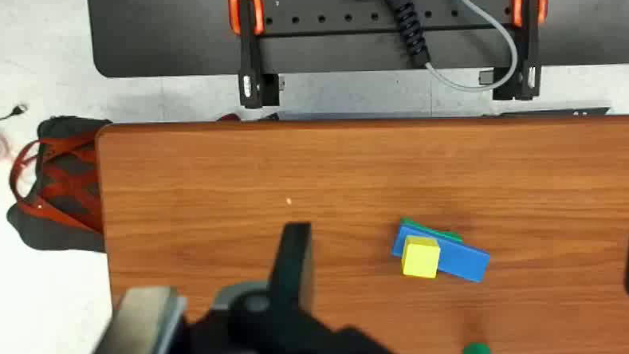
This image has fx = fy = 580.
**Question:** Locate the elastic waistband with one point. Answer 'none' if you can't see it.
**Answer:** none

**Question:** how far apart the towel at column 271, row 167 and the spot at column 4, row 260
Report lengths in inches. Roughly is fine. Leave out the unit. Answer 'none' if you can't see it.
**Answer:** none

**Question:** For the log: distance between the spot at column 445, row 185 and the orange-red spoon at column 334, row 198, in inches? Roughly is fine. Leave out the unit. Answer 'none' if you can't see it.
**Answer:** none

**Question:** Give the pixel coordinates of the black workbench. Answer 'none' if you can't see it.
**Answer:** column 167, row 33

